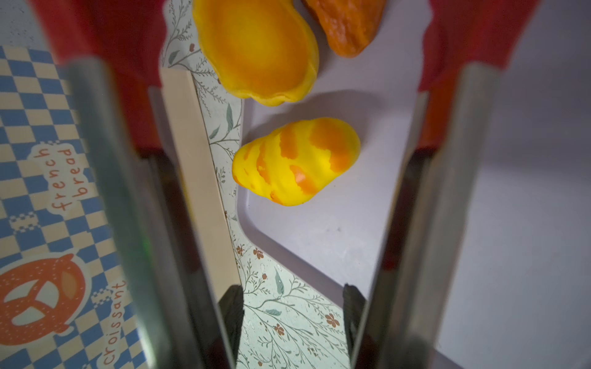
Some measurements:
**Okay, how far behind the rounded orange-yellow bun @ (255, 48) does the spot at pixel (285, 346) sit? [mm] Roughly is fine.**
125

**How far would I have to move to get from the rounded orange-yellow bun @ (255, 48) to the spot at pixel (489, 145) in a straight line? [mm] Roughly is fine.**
147

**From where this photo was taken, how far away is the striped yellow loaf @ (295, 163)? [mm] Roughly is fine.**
143

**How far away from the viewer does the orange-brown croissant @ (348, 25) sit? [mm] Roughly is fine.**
120

